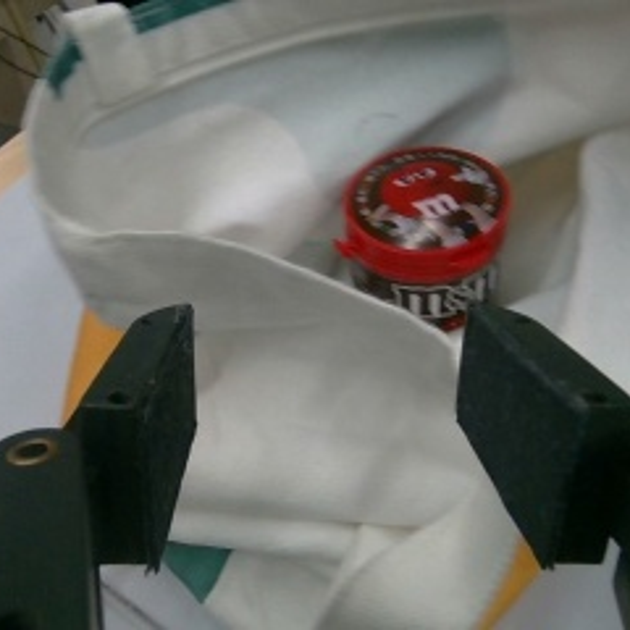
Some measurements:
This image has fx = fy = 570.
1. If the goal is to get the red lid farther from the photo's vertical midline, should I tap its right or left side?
left
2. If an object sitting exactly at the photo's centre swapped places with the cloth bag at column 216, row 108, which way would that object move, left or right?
left
